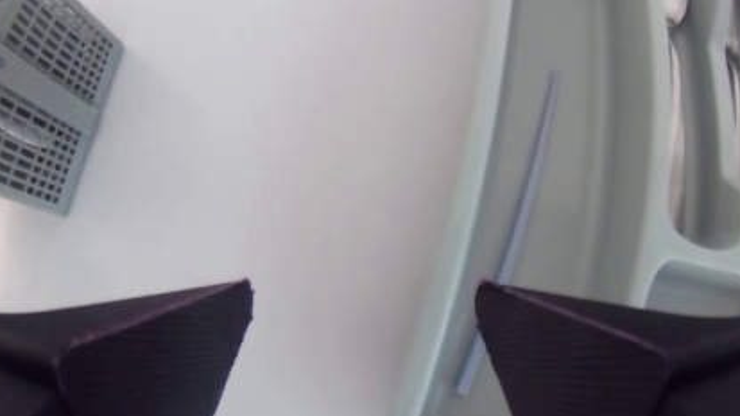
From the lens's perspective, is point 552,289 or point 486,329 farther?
point 552,289

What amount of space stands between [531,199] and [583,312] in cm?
13.6

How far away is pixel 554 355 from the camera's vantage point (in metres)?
0.070

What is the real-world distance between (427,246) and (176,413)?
14.7 cm

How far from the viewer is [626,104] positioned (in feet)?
0.571

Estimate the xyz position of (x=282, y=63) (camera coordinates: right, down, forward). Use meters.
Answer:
(-0.053, -0.087, 0.232)

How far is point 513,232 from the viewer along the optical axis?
7.46 inches

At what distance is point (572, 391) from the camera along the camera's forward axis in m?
0.063

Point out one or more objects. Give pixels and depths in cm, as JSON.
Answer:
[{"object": "pale blue stick", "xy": [524, 207], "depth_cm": 19.1}]

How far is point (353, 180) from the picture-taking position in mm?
209

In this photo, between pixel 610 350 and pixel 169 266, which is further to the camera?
pixel 169 266

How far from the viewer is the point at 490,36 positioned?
0.528 feet

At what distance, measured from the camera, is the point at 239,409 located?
0.191 metres

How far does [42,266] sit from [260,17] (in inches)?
9.64

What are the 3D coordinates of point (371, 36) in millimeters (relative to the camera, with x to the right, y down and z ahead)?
(1, -101, 227)

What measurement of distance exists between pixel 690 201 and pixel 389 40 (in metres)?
0.199

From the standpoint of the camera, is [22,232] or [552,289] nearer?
[552,289]

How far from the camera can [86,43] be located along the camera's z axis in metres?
0.216
